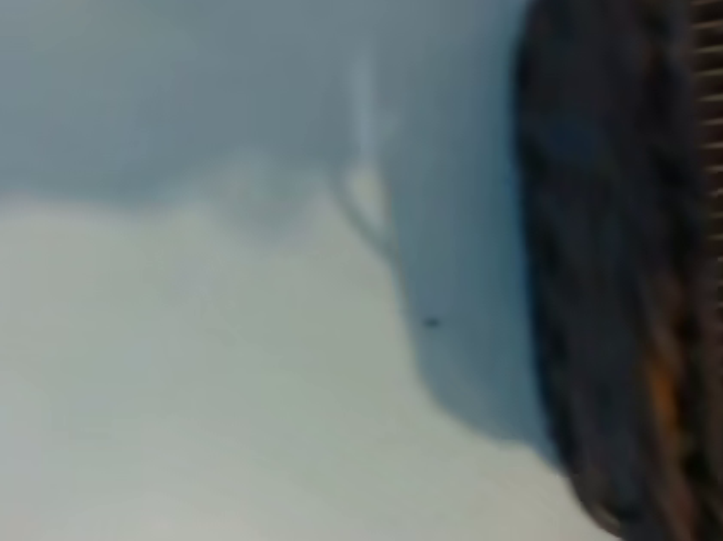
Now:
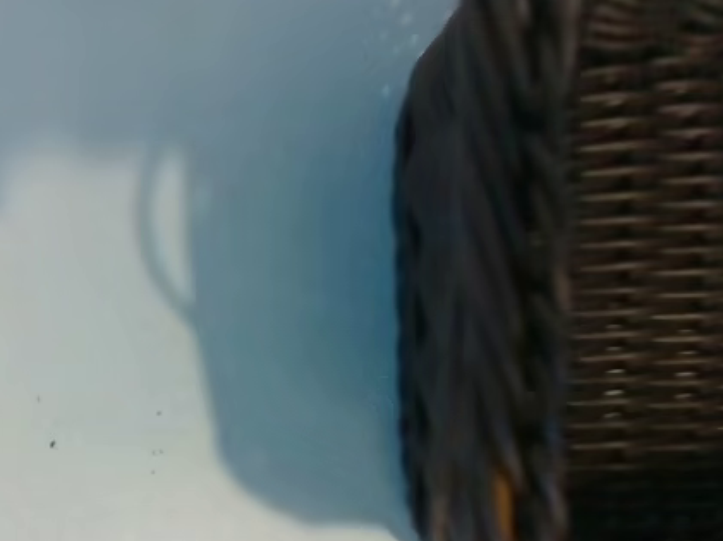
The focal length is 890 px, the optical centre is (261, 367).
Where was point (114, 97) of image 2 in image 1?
out of view
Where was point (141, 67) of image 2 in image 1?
out of view
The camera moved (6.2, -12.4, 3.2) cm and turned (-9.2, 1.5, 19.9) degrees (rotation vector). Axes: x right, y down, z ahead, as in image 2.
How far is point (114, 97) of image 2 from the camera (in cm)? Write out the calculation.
In image 1: out of view, so can't triangulate
Depth ~ 18.2 cm
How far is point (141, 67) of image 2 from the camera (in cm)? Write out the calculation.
In image 1: out of view, so can't triangulate
Depth ~ 18.3 cm
